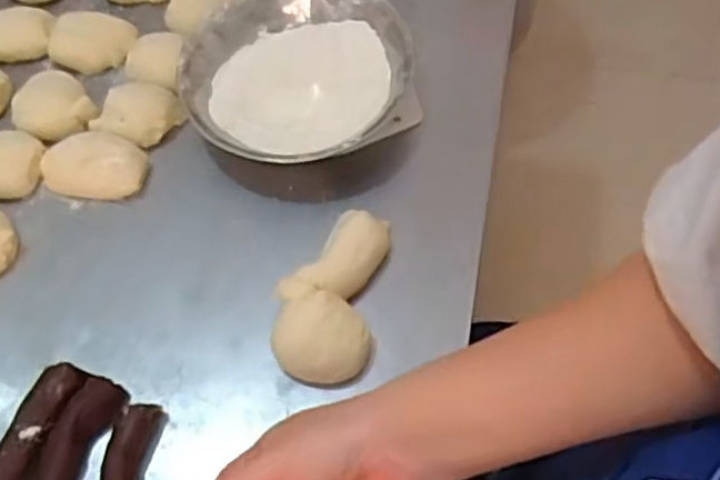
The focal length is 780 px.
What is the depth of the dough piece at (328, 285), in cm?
56.3
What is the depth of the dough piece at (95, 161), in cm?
63.6
